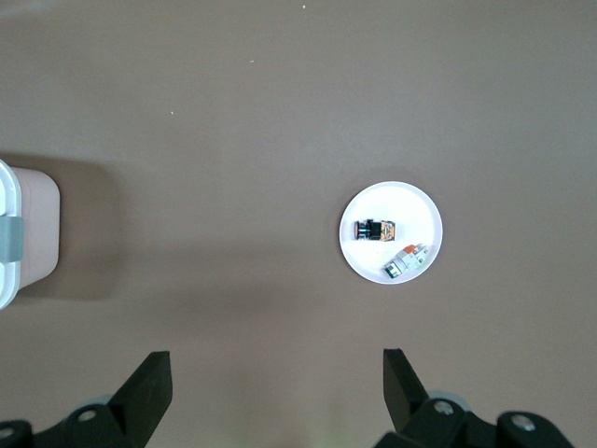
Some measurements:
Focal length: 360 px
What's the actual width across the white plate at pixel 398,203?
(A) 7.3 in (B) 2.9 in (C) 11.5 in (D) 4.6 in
(A) 7.3 in
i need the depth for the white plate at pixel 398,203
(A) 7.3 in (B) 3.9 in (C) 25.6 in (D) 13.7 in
(C) 25.6 in
